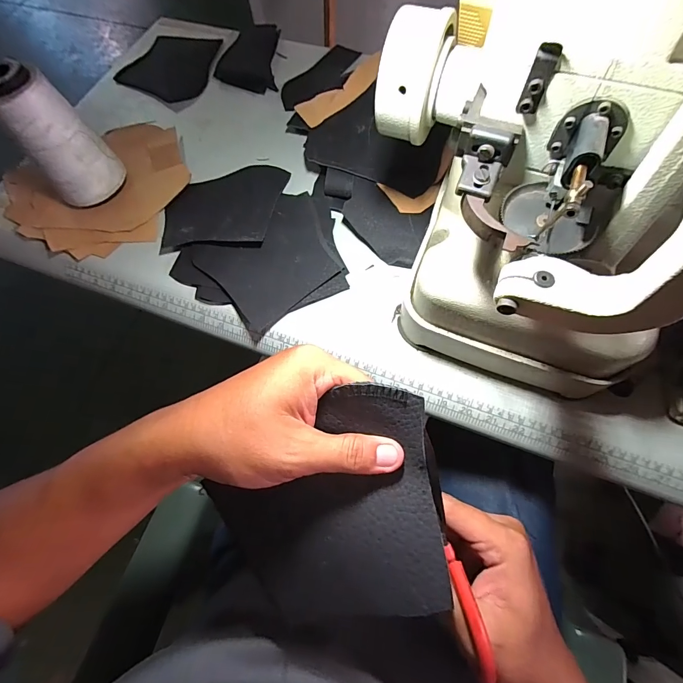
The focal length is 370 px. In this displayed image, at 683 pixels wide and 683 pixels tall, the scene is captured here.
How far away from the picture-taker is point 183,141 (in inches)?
20.86

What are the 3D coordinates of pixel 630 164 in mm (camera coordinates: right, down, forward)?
(164, -101, 213)

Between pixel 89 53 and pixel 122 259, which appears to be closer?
pixel 122 259

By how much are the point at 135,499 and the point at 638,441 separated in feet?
1.354

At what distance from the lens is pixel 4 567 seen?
226 millimetres

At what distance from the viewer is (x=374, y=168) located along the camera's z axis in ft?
1.493

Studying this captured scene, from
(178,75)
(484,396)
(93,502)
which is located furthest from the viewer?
(178,75)

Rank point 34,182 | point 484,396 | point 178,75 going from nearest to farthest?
point 484,396 < point 34,182 < point 178,75

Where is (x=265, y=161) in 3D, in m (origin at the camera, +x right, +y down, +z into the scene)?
(-0.104, -0.245, 0.509)

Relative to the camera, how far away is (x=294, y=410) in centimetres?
21.7

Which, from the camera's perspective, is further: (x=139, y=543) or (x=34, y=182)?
(x=34, y=182)

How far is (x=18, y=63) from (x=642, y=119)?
1.730 ft

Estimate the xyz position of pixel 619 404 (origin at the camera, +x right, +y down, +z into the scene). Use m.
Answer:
(0.263, 0.059, 0.354)

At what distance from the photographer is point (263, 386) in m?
0.212

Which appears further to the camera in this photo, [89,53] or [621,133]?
[89,53]

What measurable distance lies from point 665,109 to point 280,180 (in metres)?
0.394

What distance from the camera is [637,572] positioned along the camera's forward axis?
2.832ft

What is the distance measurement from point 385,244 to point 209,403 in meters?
0.289

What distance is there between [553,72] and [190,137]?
0.495 metres

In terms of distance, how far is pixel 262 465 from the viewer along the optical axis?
0.672 ft

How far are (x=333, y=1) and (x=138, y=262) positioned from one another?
3.056 feet

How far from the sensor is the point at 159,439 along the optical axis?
20.9 centimetres

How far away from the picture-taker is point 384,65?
0.259 metres
